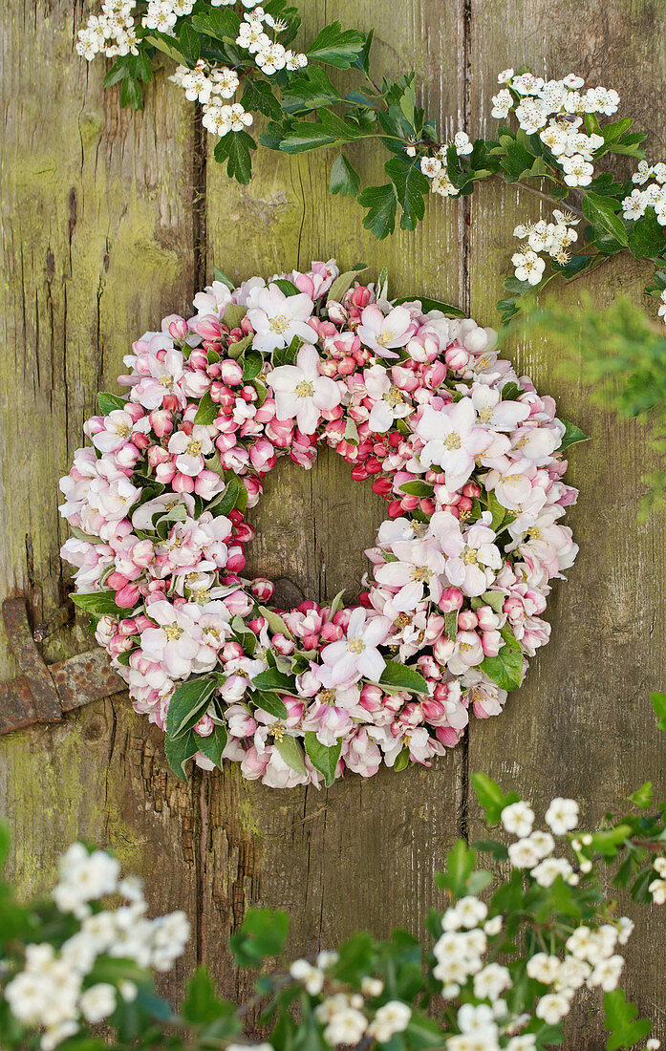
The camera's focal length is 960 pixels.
Q: the apple blossom wreath at [421, 549], width
Measure in millimeters.
A: About 287mm.
Q: To grasp the pink blossom at [452, 439], what opening width is needed, in millimeters?
A: About 45mm.
Q: How long is the white blossom cluster at [557, 117] at its longest point, in millimeters?
A: About 66mm.
